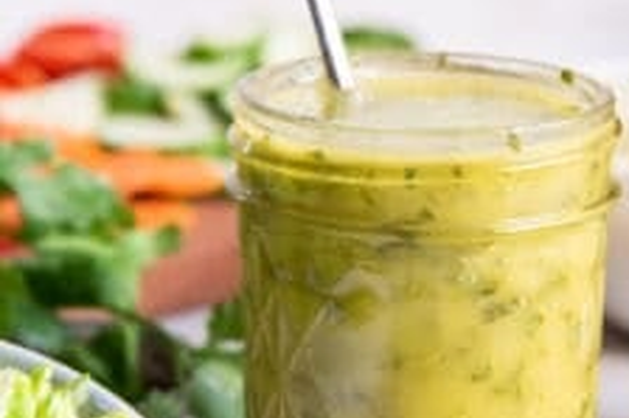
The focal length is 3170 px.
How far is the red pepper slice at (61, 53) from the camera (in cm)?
97.5
